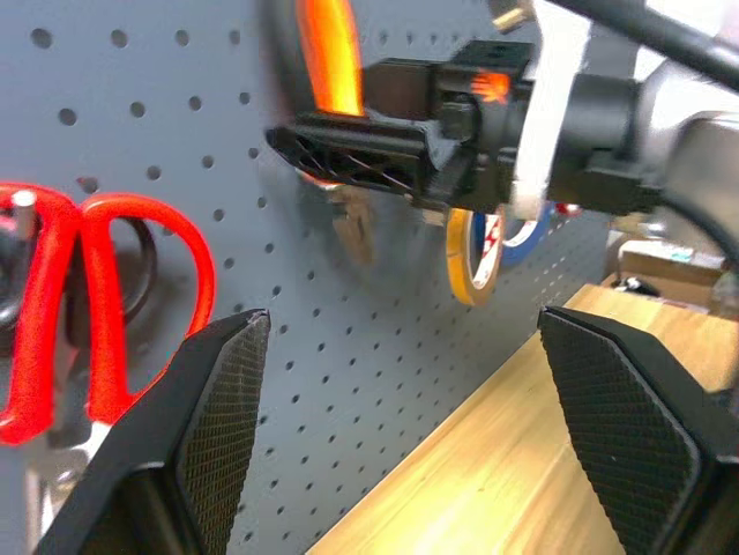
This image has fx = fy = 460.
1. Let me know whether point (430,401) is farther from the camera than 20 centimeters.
yes
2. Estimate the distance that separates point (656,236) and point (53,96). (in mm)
About 213 millimeters.
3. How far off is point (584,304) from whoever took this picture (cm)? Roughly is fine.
Around 60 centimeters.
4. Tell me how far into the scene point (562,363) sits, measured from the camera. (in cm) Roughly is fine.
Approximately 10 centimeters.
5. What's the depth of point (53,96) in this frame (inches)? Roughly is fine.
It's roughly 6 inches from the lens.
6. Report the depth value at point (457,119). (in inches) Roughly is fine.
The camera is 6 inches from point (457,119).
